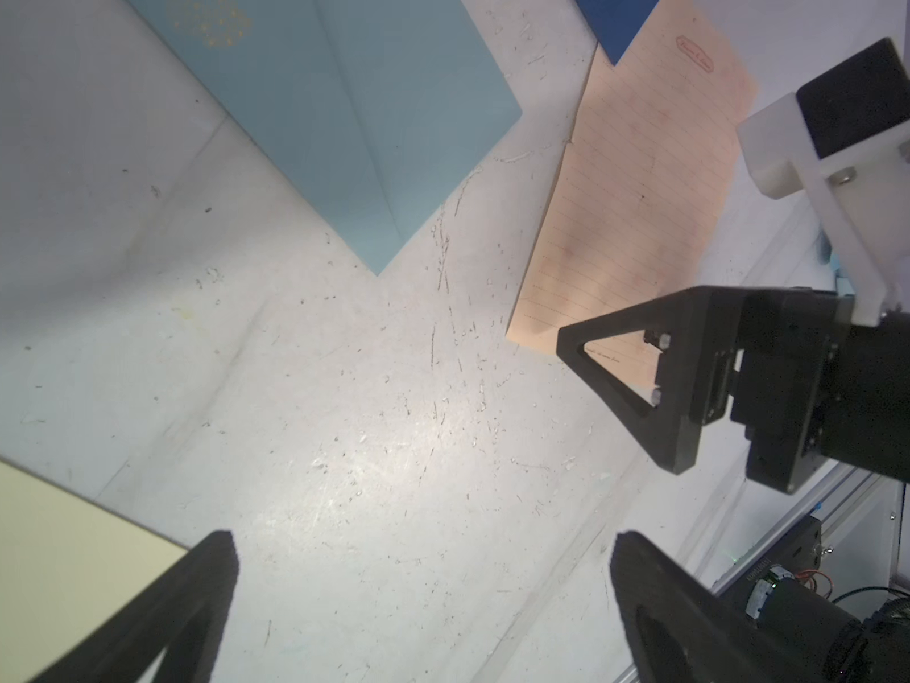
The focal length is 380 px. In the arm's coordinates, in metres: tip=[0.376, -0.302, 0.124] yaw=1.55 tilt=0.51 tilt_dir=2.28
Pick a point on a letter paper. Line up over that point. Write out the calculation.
Letter paper: at (632, 195)
Going straight down, the gripper lands at: (349, 418)
Offset right in the image: about 0.178 m
Offset up in the image: about 0.112 m
Image right, in the arm's axes = (cos(yaw), sin(yaw)) = (cos(1.55), sin(1.55)) = (0.021, 1.000)
Image up, in the arm's axes = (-sin(yaw), cos(yaw)) = (-1.000, 0.021)
Move = offset right * image right + offset up * image up = 0.178 * (0.021, 1.000) + 0.112 * (-1.000, 0.021) = (-0.108, 0.180) m
Goal = tip + move = (0.376, -0.302) + (-0.108, 0.180) = (0.268, -0.122) m
Length of the move = sqrt((-0.108)^2 + 0.180^2) = 0.210 m
Lined up already (within 0.02 m)? 0.210 >= 0.02, so no
